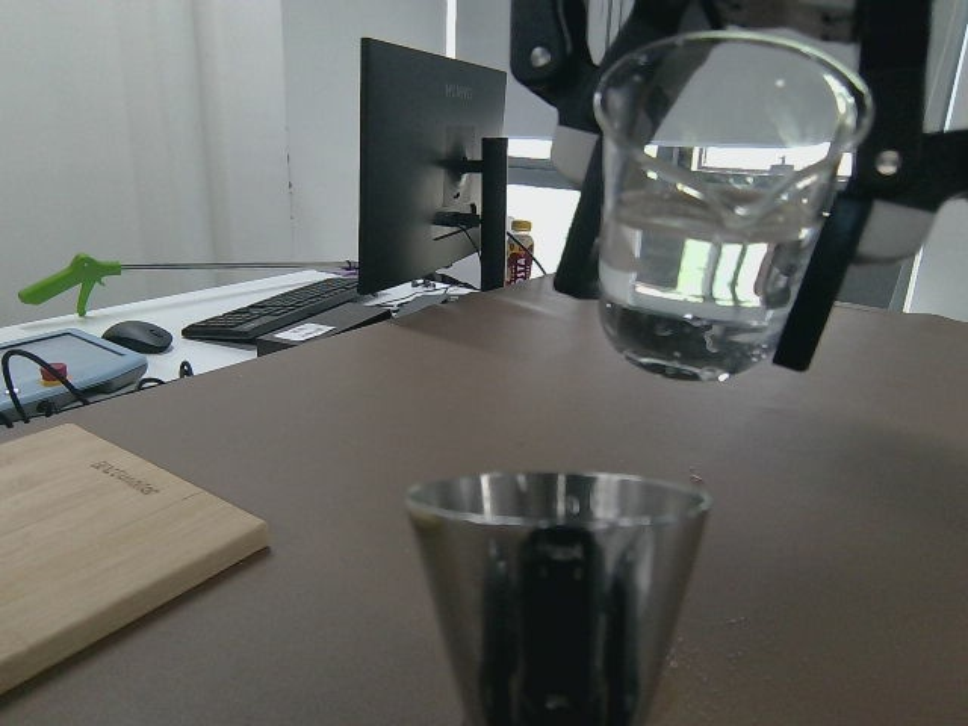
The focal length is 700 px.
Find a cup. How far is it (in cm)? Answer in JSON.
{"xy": [731, 127], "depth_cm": 12.7}
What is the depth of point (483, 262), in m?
1.151
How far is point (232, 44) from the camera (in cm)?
226.5
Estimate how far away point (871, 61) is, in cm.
15.9
